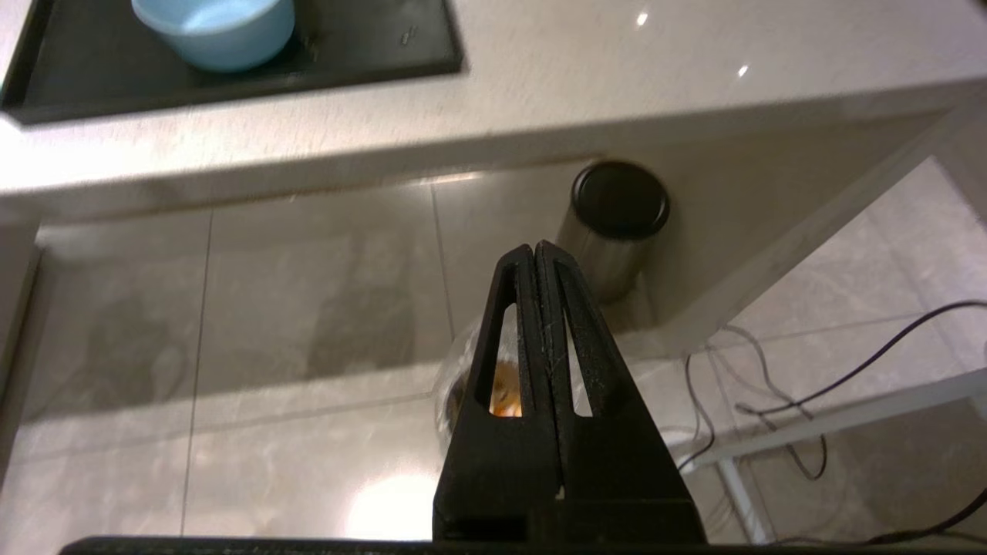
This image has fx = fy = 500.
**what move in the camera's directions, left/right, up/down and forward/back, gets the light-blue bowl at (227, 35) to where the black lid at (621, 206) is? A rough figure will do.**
right by 463 millimetres / down by 38 millimetres / forward by 633 millimetres

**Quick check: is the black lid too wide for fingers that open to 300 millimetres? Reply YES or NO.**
NO

